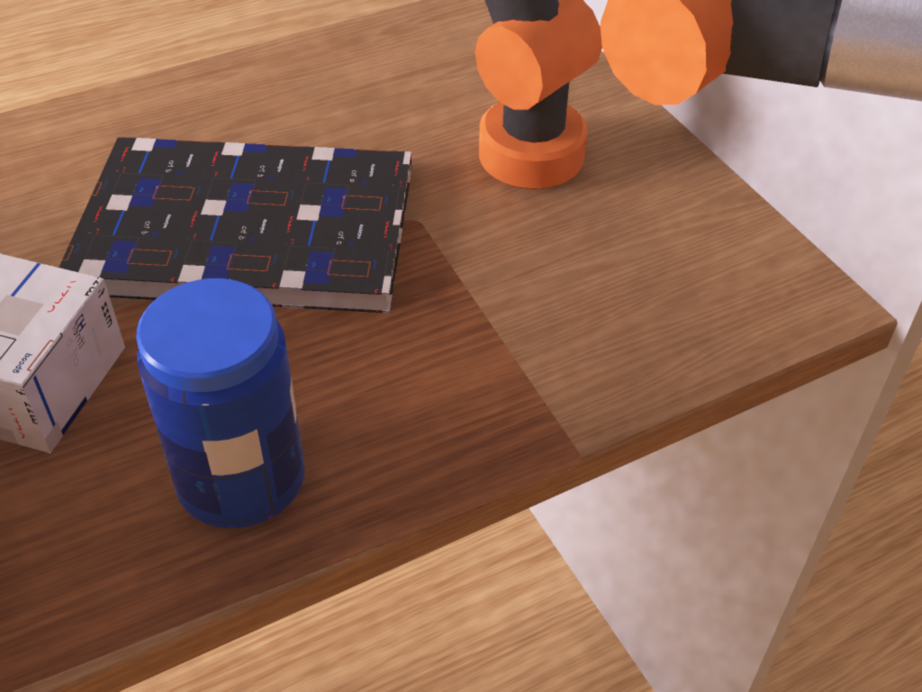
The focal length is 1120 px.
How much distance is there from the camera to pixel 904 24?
0.535 metres

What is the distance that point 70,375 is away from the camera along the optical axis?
2.335 feet

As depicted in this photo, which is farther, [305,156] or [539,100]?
[305,156]

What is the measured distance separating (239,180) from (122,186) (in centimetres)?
8.8

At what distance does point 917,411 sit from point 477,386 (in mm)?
1246

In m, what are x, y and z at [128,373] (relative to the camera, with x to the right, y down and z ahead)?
(-0.225, 0.019, 0.757)

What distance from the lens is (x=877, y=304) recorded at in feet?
2.658

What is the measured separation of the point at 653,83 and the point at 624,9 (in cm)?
4.1

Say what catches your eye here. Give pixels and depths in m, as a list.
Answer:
- book [247, 221]: 0.835 m

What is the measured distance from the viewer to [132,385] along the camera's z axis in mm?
750

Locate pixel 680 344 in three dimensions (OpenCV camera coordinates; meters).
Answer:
(0.153, -0.001, 0.781)

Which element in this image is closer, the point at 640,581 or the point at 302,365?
the point at 302,365

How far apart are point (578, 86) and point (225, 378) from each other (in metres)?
0.532

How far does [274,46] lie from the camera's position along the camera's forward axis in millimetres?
1028

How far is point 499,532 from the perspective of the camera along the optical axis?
1.611 m

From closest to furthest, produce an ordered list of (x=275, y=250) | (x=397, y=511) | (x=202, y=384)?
1. (x=202, y=384)
2. (x=397, y=511)
3. (x=275, y=250)

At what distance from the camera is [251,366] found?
0.583 m

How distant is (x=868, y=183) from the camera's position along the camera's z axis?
778mm
